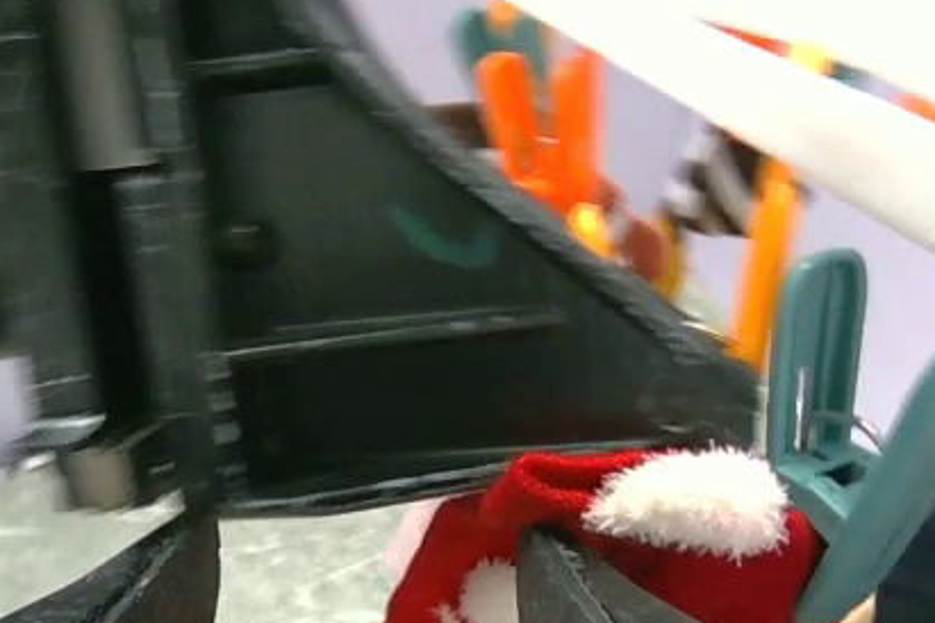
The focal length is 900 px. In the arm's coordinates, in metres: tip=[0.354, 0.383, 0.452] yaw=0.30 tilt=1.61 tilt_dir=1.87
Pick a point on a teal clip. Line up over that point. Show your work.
Teal clip: at (865, 499)
Going straight down, the gripper lands at: (364, 527)
Gap right in the picture ≈ 0.071 m
Gap up in the picture ≈ -0.015 m (measured parallel to the ground, though from here the point appears above the landing spot)
Picture right, in the arm's axes = (cos(yaw), sin(yaw)) = (cos(0.30), sin(0.30)) = (0.955, 0.296)
Picture up, in the arm's axes = (-sin(yaw), cos(yaw)) = (-0.296, 0.955)
Move = gap right × picture right + gap up × picture up = 0.071 × (0.955, 0.296) + (-0.015) × (-0.296, 0.955) = (0.072, 0.007) m
Goal = tip + move = (0.354, 0.383) + (0.072, 0.007) = (0.426, 0.390) m
Length of the move = √(0.072² + 0.007²) = 0.072 m
Lined up before moving (within 0.02 m)? 0.072 ≥ 0.02, so no
